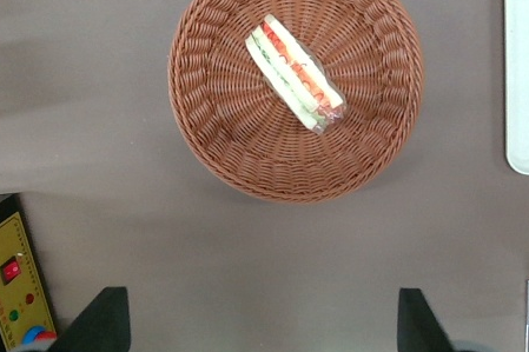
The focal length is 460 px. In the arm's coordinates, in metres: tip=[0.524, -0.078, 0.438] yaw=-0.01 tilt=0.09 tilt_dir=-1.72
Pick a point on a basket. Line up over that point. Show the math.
Basket: at (336, 7)
Going straight down, the gripper lands at: (293, 104)
Offset right in the picture ≈ 0.053 m
Offset up in the picture ≈ 0.118 m
Picture right, in the arm's axes = (cos(yaw), sin(yaw)) = (cos(-0.01), sin(-0.01)) = (1.000, -0.010)
Picture up, in the arm's axes = (-sin(yaw), cos(yaw)) = (0.010, 1.000)
Move = offset right × picture right + offset up × picture up = 0.053 × (1.000, -0.010) + 0.118 × (0.010, 1.000) = (0.054, 0.117) m
Target = tip + move = (0.524, -0.078) + (0.054, 0.117) = (0.578, 0.039) m
Length of the move = √(0.054² + 0.117²) = 0.129 m
Lined up before moving (within 0.02 m)? 0.129 ≥ 0.02, so no
